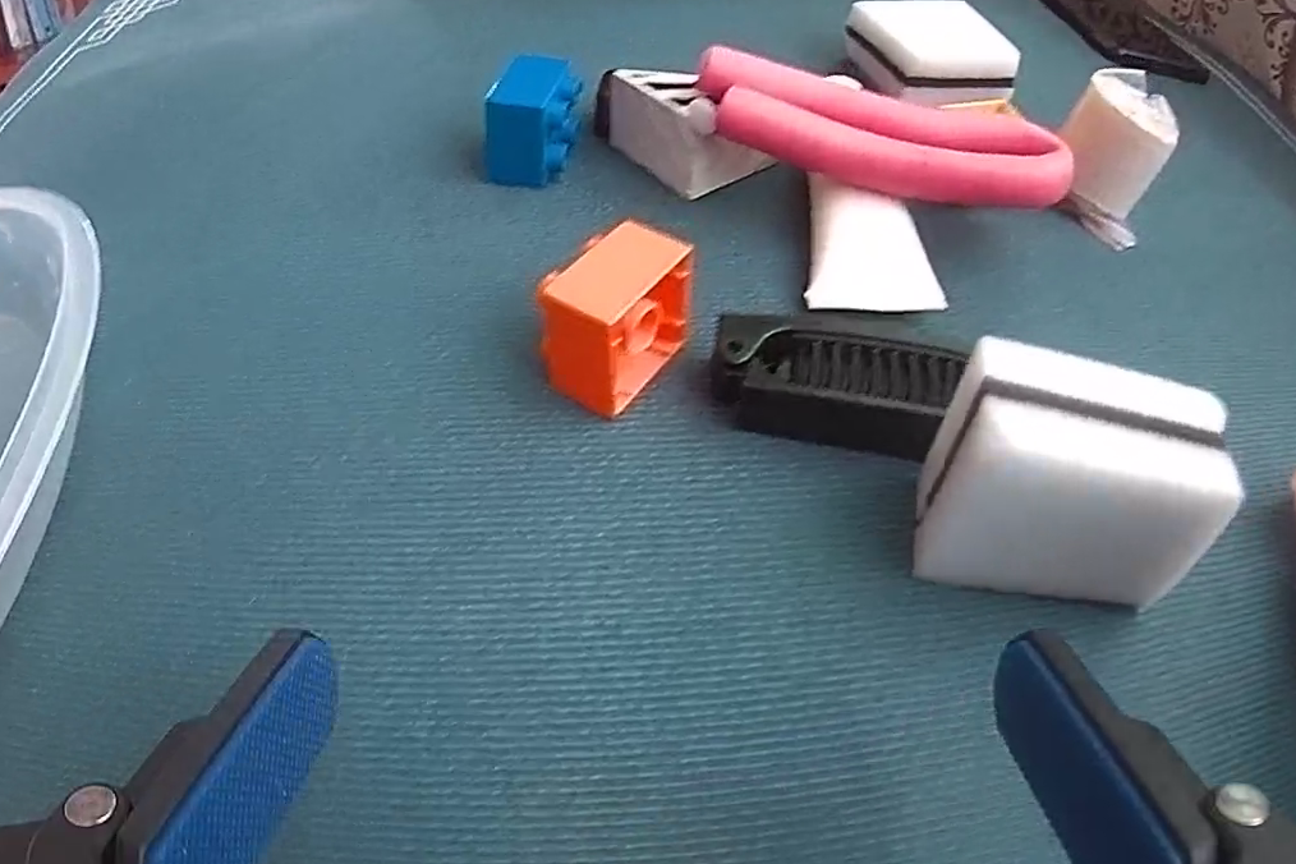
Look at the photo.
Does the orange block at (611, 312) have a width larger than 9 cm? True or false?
False
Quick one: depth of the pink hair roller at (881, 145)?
20.2 cm
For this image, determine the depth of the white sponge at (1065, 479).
12.5 cm
